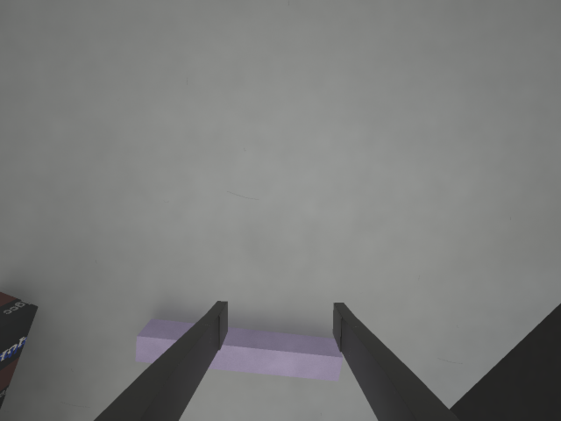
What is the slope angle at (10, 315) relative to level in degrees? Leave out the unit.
90

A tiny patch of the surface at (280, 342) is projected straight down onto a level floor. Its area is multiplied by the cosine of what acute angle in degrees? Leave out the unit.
90

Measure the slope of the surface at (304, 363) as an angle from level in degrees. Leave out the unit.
0

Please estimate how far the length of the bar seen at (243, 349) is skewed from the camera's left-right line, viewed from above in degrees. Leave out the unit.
9

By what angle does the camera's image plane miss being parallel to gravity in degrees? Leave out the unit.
81

